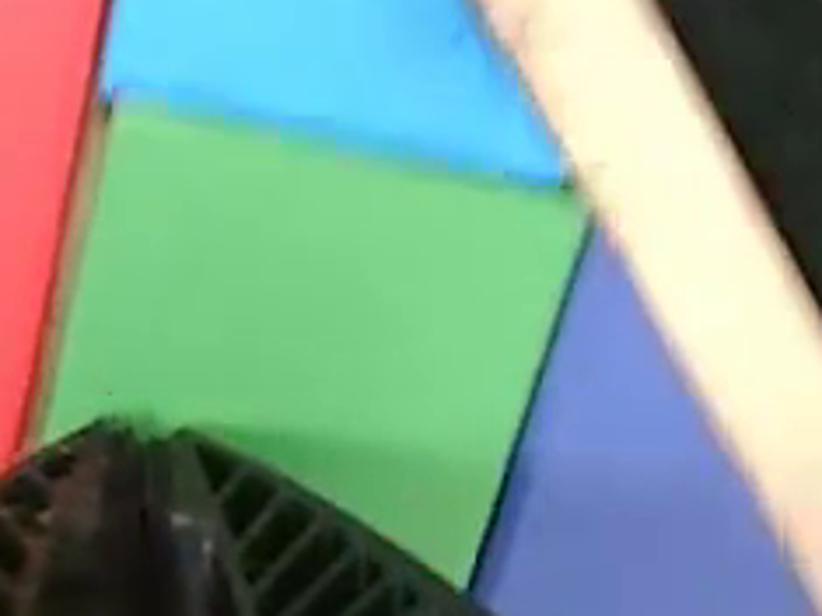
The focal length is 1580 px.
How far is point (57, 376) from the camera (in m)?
0.12
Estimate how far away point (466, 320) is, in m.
0.12
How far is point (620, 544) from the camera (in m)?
0.12
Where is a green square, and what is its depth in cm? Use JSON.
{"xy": [330, 309], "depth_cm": 11.8}
